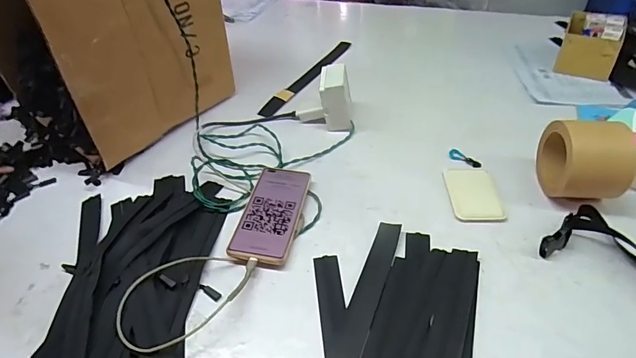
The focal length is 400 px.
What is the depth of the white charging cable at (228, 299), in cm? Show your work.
Edge pixels: (116, 331), (257, 259)
True span across the line of sight ≈ 18.2 cm
Span in the image = √((257 − 116)² + (331 − 259)²) = 158 px
Distance from the camera = focal length × true span / span in the image = 400 × 18.2 / 158 = 46.1 cm
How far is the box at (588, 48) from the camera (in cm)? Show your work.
Edge pixels: (603, 14), (581, 77)
True span across the line of sight ≈ 13.6 cm
Span in the image = √((603 − 581)² + (77 − 14)²) = 67 px
Distance from the camera = focal length × true span / span in the image = 400 × 13.6 / 67 = 81.2 cm
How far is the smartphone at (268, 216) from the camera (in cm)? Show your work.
Edge pixels: (293, 170), (259, 263)
True span across the line of sight ≈ 13.8 cm
Span in the image = √((293 − 259)² + (263 − 170)²) = 99 px
Distance from the camera = focal length × true span / span in the image = 400 × 13.8 / 99 = 55.8 cm
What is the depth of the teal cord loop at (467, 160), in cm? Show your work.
Edge pixels: (449, 152), (481, 165)
True span across the line of sight ≈ 5.6 cm
Span in the image = √((481 − 449)² + (165 − 152)²) = 35 px
Distance from the camera = focal length × true span / span in the image = 400 × 5.6 / 35 = 64.0 cm
